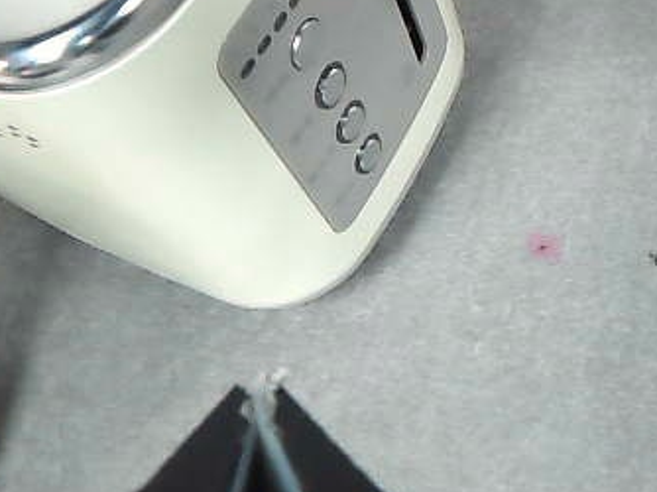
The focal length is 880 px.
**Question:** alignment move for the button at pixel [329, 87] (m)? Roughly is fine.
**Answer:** right: 0.02 meters, up: 0.02 meters

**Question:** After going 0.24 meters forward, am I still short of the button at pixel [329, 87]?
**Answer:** no

